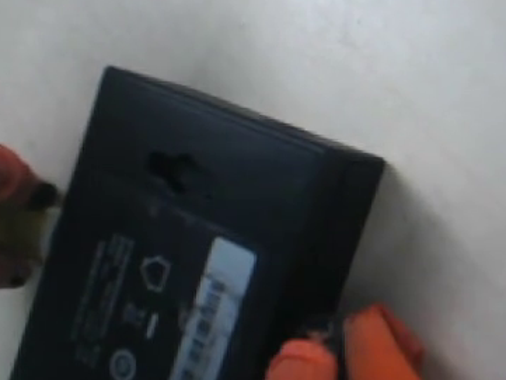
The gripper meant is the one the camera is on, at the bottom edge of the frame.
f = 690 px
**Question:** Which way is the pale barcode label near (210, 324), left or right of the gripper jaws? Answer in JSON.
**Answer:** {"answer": "left"}

